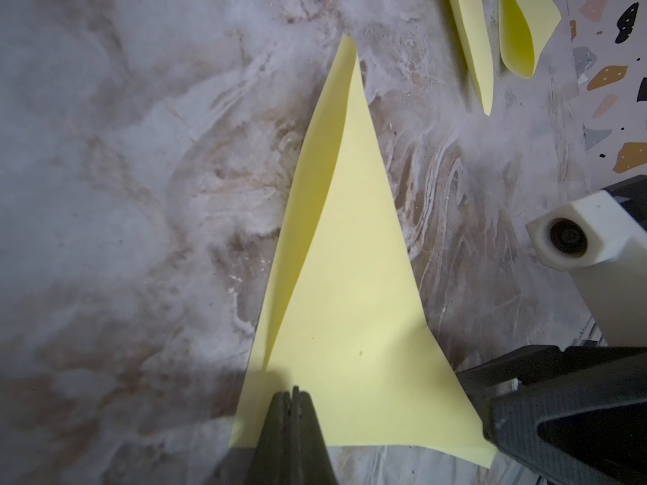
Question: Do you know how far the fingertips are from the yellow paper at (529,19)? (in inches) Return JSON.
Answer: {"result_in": 13.3}

